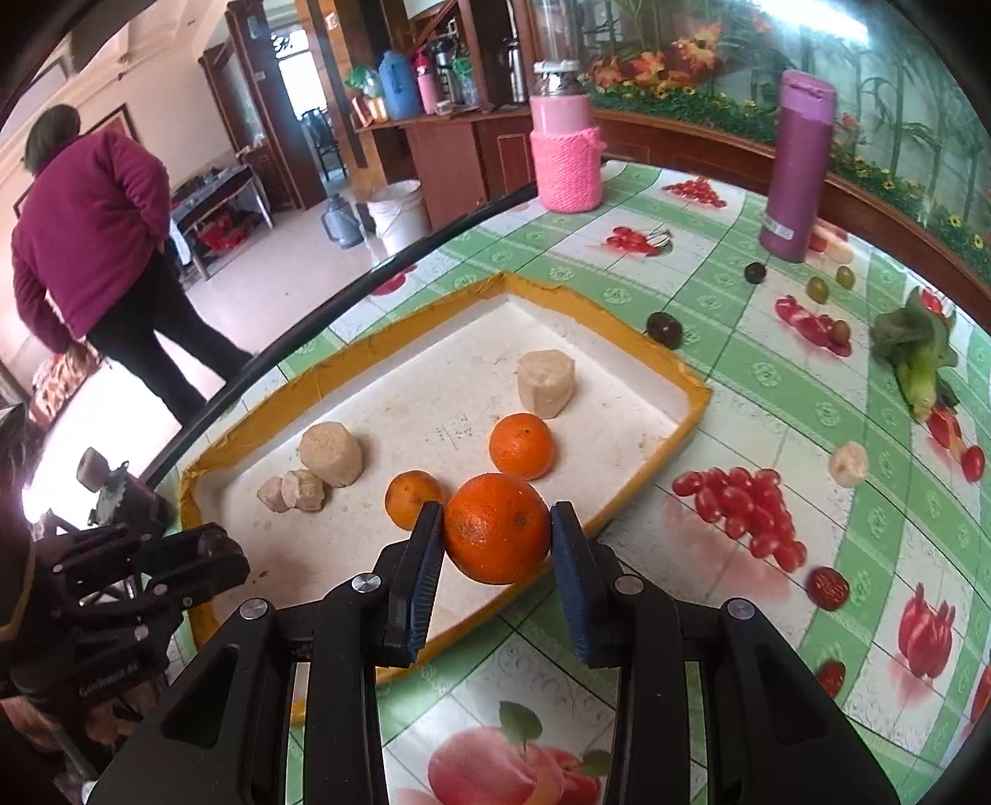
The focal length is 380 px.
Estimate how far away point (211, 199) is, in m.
2.209
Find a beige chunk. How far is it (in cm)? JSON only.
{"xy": [545, 376], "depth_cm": 21.0}
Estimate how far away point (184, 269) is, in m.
2.639
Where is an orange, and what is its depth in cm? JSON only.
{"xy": [497, 521], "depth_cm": 10.5}
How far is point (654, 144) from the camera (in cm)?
89.0
